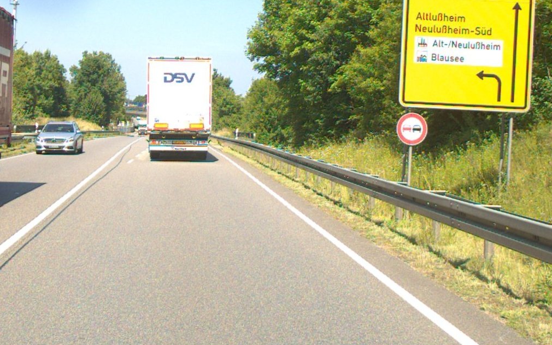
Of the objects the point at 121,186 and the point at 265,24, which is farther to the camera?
the point at 265,24

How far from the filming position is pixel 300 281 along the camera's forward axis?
881 centimetres

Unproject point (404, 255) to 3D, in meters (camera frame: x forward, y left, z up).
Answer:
(10.80, -1.52, -0.94)

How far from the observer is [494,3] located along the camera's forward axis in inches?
679

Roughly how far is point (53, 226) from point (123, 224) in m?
1.03

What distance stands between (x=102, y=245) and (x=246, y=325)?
4503mm

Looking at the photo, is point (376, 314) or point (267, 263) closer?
point (376, 314)

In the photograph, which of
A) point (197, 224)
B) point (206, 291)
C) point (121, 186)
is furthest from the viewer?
point (121, 186)

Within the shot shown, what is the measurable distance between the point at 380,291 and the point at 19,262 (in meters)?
3.87

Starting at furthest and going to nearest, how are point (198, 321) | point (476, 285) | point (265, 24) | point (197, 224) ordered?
point (265, 24)
point (197, 224)
point (476, 285)
point (198, 321)

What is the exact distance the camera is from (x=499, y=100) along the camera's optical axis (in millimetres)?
17393

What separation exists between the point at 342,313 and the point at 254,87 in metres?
70.3

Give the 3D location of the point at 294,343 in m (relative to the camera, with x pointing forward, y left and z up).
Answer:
(6.26, -0.13, -1.13)

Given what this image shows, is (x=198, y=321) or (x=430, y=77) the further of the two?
(x=430, y=77)

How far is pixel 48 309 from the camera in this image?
7.13m

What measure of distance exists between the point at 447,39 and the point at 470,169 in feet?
15.7

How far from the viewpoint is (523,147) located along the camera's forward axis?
20436 mm

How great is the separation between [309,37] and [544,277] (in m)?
37.3

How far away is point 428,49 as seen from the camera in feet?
56.6

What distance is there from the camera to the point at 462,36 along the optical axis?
17279 mm

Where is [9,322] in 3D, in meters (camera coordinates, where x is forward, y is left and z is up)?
(6.58, 2.01, -1.08)

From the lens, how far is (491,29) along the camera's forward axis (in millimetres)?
17326

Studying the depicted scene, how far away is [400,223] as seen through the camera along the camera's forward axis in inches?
540
